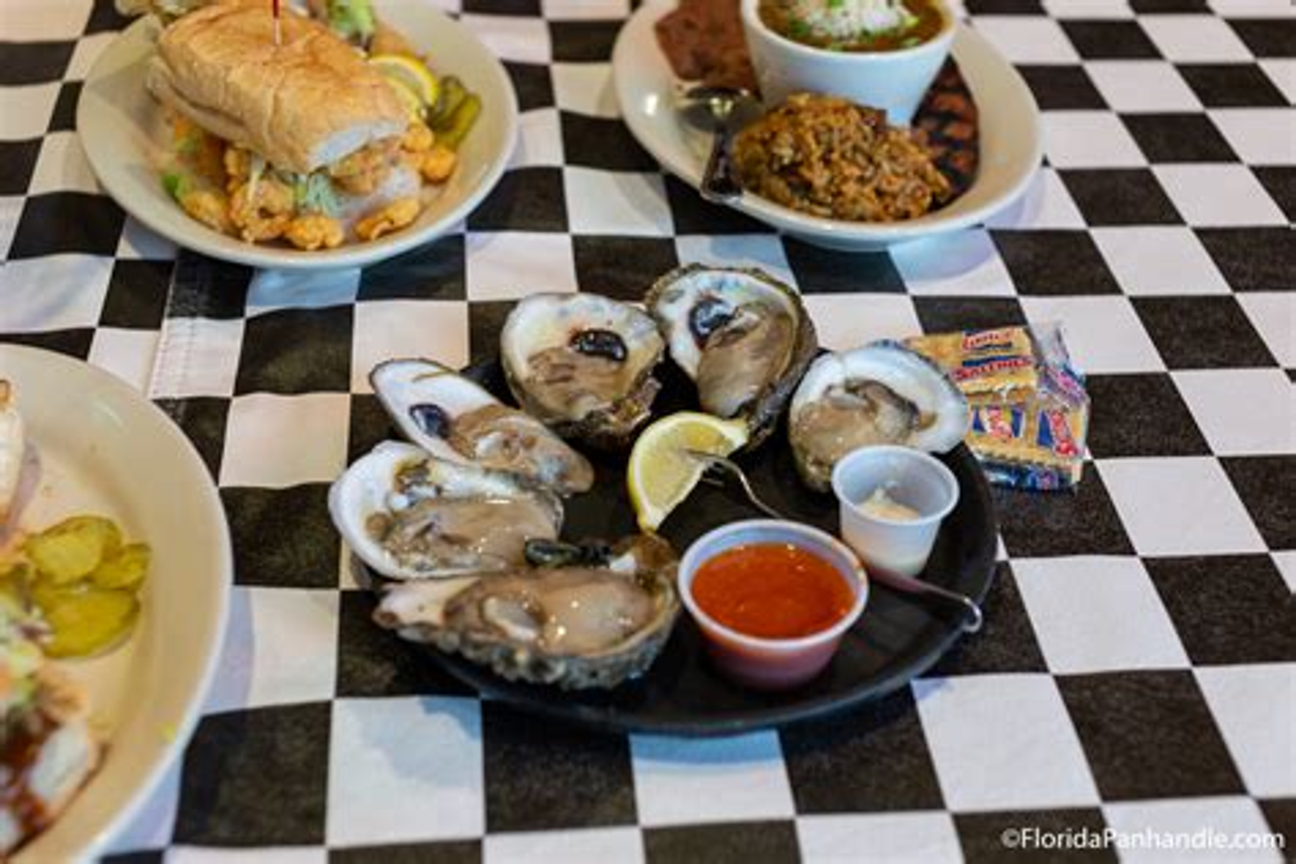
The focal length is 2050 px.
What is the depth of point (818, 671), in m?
0.682
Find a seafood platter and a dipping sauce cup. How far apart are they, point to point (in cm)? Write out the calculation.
Seafood platter: pixel (657, 512), depth ≈ 73.3 cm
Dipping sauce cup: pixel (764, 649), depth ≈ 66.0 cm
Gap across the image ≈ 5.3 cm
Depth gap = 73.3 − 66.0 = 7.3 cm
Distance = √(gap across the image² + depth gap²) = √(5.3² + 7.3²) = 9.0 cm
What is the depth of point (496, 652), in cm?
65.1
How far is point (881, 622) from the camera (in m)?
0.703
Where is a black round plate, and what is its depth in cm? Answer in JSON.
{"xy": [687, 668], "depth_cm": 68.5}
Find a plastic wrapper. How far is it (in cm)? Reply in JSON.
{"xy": [1018, 403], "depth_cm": 80.8}
